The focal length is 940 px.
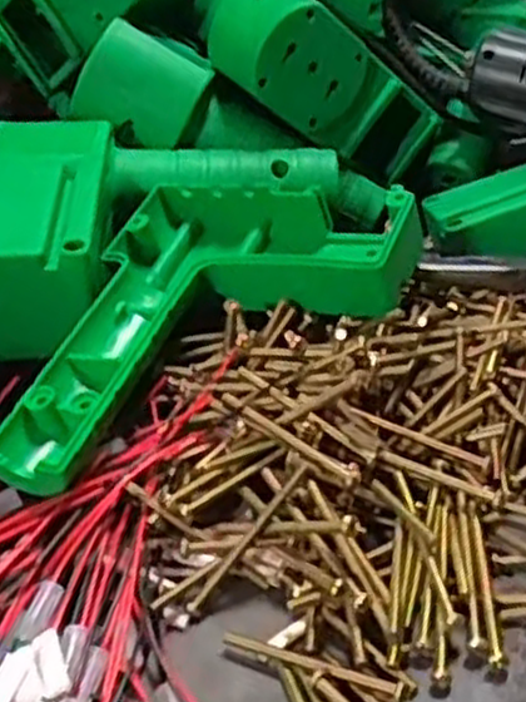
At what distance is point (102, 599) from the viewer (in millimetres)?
295

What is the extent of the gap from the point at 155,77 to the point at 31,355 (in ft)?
0.47

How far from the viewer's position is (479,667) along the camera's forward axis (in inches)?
10.07

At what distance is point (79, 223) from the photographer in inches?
14.49

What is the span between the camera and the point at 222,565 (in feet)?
0.96

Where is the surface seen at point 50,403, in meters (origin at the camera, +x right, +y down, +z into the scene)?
(-0.068, 0.017, 0.319)

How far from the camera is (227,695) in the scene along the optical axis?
266 mm

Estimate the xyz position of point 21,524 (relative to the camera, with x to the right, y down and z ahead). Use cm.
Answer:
(-7.3, 5.3, 30.0)

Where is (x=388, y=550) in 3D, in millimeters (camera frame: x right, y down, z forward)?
(38, 60, 283)

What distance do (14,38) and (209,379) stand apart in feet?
0.85

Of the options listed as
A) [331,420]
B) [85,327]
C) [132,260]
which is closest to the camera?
[331,420]

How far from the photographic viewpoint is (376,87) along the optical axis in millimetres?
441

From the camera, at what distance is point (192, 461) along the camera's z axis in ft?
1.04

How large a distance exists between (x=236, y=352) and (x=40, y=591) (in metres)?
0.10

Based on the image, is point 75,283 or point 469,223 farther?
point 469,223

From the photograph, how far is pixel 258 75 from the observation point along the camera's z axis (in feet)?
1.37

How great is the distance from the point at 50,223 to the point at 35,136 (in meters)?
0.07

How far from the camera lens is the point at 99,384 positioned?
0.34 meters

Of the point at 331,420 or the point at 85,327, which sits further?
the point at 85,327

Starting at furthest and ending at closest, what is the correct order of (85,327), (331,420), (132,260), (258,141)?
(258,141) → (132,260) → (85,327) → (331,420)

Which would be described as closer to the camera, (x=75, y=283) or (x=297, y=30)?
(x=75, y=283)

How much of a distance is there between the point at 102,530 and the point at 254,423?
0.190 feet

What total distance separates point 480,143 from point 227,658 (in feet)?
1.06
